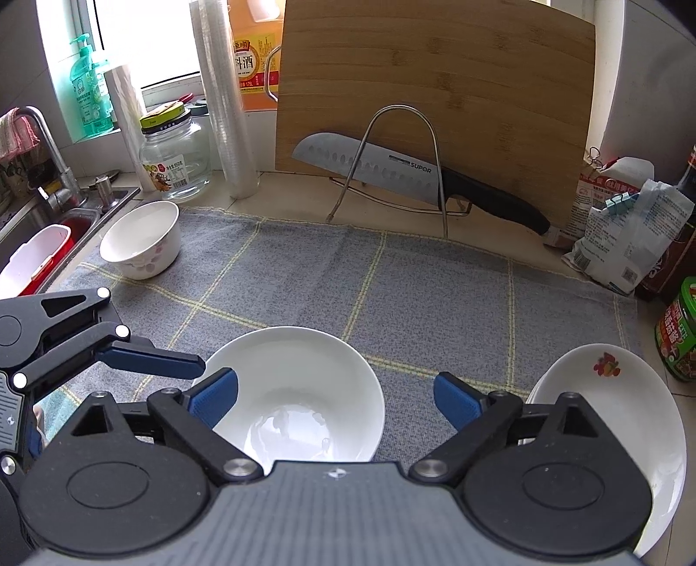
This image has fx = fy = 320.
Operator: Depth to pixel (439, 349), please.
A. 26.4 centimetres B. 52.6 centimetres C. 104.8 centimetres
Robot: A.
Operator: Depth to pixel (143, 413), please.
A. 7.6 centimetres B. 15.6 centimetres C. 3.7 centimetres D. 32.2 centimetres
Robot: A.
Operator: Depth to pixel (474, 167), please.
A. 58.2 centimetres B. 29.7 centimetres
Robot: B.
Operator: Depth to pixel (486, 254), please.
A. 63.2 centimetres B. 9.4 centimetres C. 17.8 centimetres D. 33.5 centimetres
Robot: D.
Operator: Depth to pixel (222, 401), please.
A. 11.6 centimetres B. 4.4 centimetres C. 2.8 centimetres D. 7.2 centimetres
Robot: A.
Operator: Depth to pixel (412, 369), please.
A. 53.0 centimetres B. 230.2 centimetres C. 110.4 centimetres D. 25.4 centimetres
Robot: D.
